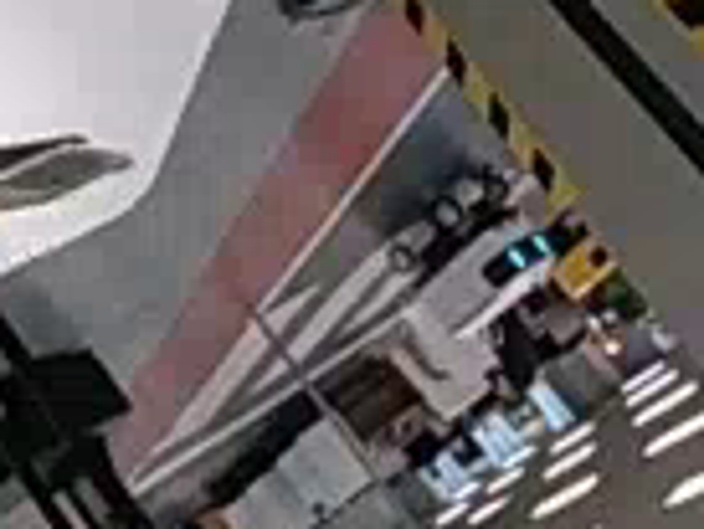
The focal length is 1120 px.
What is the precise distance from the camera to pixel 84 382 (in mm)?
3935

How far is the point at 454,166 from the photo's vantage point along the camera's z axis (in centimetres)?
635.9

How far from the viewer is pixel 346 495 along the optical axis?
28.763 feet

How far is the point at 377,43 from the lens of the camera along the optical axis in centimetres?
387.2

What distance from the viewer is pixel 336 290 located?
7.043 m

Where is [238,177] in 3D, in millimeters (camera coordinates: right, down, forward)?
(-409, -316, 3994)

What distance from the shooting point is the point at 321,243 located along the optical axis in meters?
5.817

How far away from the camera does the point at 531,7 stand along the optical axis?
277.6 cm

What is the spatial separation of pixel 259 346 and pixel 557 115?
412.0 centimetres

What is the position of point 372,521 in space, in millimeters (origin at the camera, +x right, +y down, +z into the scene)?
(153, 2033, 8913)

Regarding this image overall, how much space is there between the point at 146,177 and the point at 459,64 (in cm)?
216.8

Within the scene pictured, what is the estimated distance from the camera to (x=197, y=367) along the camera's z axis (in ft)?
20.809

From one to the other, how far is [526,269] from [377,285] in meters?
1.174

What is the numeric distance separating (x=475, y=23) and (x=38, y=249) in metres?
2.163

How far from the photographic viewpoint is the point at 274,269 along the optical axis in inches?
218.87

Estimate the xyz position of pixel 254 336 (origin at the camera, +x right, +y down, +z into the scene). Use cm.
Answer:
(-57.4, 41.5, 650.2)
